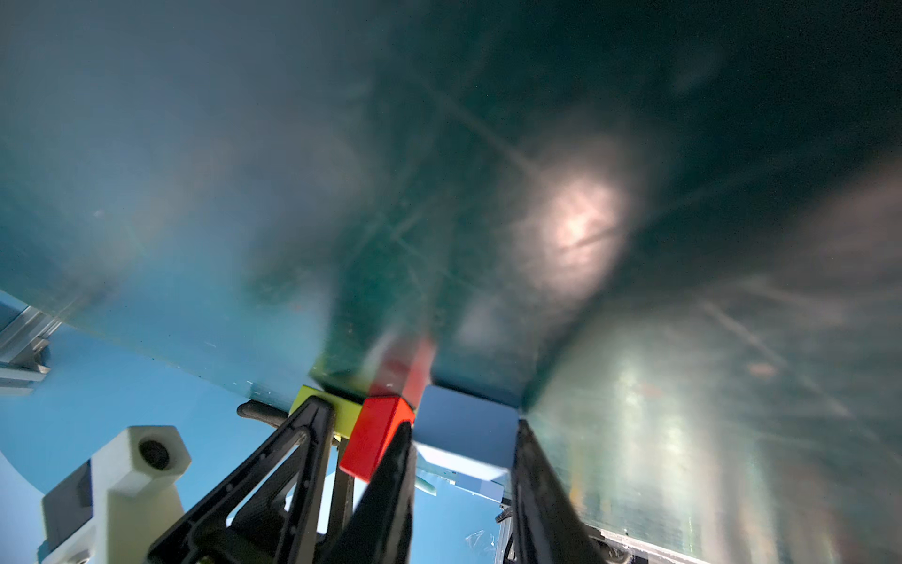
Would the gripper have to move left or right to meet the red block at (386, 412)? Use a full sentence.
For alignment with the red block at (386, 412), the direction of travel is left.
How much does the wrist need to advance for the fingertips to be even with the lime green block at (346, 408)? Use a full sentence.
In the pointing direction, the distance still to close between the jaws and the lime green block at (346, 408) is 5.3 cm.
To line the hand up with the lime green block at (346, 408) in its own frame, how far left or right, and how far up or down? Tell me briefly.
Shift 5.7 cm to the left and 3.9 cm down.
